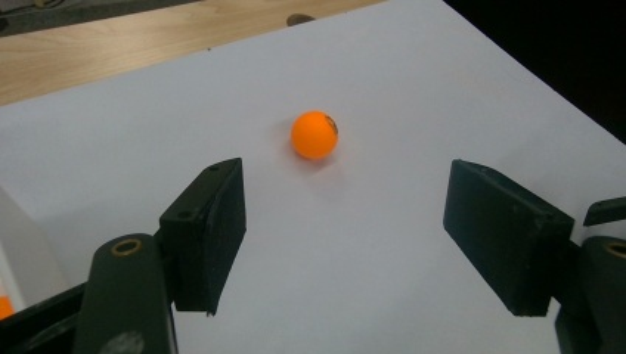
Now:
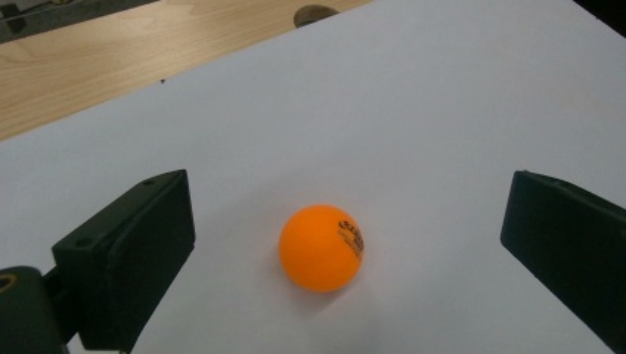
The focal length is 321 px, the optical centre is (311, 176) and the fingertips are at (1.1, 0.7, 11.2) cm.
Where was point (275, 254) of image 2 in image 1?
[288, 140]
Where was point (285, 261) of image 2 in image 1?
[294, 140]
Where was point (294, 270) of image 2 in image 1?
[299, 146]
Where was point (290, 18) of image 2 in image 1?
[283, 21]
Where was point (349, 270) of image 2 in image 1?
[330, 141]
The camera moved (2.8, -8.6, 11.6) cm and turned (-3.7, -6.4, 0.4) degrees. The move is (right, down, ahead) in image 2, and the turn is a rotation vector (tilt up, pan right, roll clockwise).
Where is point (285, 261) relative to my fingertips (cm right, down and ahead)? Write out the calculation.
In image 1: (294, 140)
Lens distortion: small
Without the rotation = (294, 140) rotated by (3.7, 6.4, -0.4) degrees = (330, 119)
Disparity in y = 119 - 261 = -142 px
Pixels from centre = 119 - 176 = -57 px
Depth = (focal length * move down - pixels from centre * move ahead) / disparity = (321 * (-8.6) - (-57) * 11.6) / (-142) = (-2760.6 - (-661.2)) / (-142) = -2099.4 / (-142) = 14.8 cm
Right of the camera = (x - centre x) * depth / focal length = (285 - 311) * 14.8 / 321 = -1.2 cm
Down from the camera = (y - centre y) * depth / focal length = (261 - 176) * 14.8 / 321 = 3.9 cm
Offset = (right, down, depth) - fingertips = (-1.2, 3.9, 14.8) - (1.1, 0.7, 11.2) = (-2.3, 3.2, 3.6) cm
Is that point where the fingertips would close? no
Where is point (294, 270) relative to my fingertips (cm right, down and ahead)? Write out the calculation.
In image 1: (299, 146)
Lens distortion: small
Without the rotation = (299, 146) rotated by (3.7, 6.4, -0.4) degrees = (335, 125)
Disparity in y = 125 - 270 = -145 px
Pixels from centre = 125 - 176 = -51 px
Depth = (focal length * move down - pixels from centre * move ahead) / disparity = (321 * (-8.6) - (-51) * 11.6) / (-145) = (-2760.6 - (-591.6)) / (-145) = -2169 / (-145) = 15.0 cm
Right of the camera = (x - centre x) * depth / focal length = (294 - 311) * 15.0 / 321 = -0.8 cm
Down from the camera = (y - centre y) * depth / focal length = (270 - 176) * 15.0 / 321 = 4.4 cm
Offset = (right, down, depth) - fingertips = (-0.8, 4.4, 15.0) - (1.1, 0.7, 11.2) = (-1.9, 3.7, 3.8) cm
Is that point where the fingertips would close? no
